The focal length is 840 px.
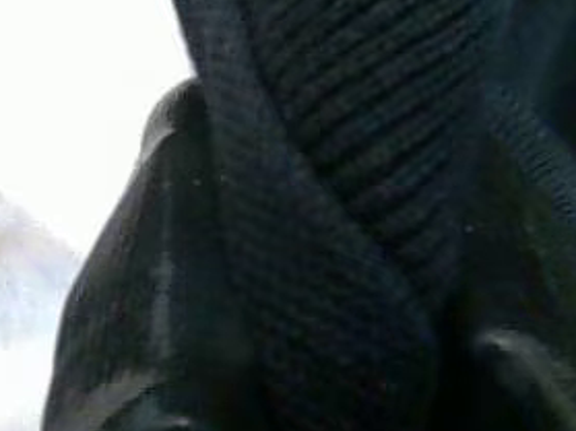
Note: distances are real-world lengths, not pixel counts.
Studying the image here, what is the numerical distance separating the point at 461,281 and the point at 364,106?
0.01 meters

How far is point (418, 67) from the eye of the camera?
55mm

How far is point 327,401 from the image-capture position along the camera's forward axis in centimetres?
5.7

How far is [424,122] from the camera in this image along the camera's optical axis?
0.06m

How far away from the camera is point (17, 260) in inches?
28.84

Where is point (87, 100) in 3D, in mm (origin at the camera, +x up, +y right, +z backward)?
(111, -193, -782)

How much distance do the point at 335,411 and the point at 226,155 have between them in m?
0.02

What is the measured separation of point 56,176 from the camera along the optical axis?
0.76 meters

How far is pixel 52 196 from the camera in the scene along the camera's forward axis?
29.57 inches

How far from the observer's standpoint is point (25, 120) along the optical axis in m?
0.77

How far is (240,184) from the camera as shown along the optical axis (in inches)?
2.33

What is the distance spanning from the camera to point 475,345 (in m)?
0.06

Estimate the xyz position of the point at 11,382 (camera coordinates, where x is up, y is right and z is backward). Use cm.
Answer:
(-14.3, -23.6, -70.1)

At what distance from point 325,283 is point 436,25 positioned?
1.8 centimetres

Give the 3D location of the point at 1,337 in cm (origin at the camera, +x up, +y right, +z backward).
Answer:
(-10.6, -25.0, -71.2)
